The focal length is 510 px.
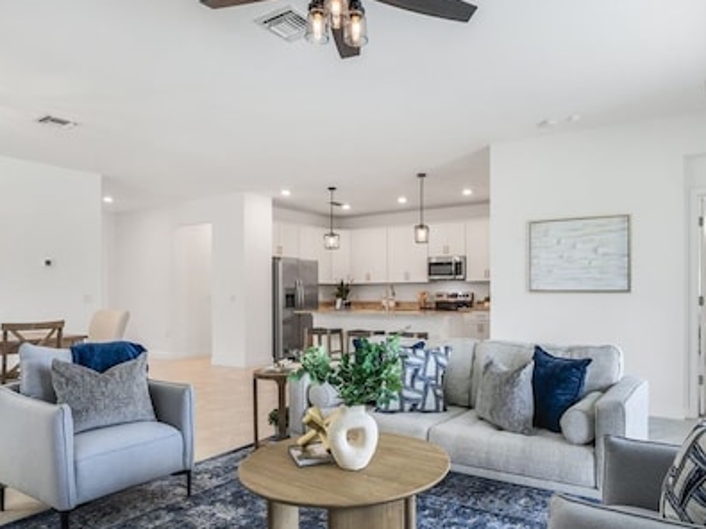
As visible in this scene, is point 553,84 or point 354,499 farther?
point 553,84

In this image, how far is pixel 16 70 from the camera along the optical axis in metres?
3.90

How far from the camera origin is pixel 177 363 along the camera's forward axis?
8.68 metres

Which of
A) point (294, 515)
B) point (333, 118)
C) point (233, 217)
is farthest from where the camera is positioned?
point (233, 217)

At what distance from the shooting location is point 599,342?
4.62 meters

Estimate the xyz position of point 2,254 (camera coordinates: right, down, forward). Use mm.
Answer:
(-3848, -77, 6206)

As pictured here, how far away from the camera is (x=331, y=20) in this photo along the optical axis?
224cm

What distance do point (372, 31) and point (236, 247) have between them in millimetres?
5400

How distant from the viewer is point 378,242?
948cm

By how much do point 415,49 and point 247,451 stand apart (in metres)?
2.99

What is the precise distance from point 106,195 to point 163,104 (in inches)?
175

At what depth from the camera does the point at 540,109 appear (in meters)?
4.27

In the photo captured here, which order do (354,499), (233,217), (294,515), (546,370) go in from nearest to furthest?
(354,499), (294,515), (546,370), (233,217)

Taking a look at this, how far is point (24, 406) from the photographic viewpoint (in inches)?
103

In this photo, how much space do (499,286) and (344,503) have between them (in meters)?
3.90

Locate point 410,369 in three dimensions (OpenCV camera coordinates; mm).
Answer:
(373, 669, 3182)

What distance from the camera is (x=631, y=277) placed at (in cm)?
450

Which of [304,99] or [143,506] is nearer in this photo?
[143,506]

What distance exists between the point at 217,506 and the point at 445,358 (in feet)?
5.27

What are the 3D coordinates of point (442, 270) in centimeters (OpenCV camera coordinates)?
(154, 12, 855)

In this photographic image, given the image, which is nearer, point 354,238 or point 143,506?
point 143,506

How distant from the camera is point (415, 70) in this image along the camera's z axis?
3645 millimetres

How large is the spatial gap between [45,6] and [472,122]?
3159 millimetres
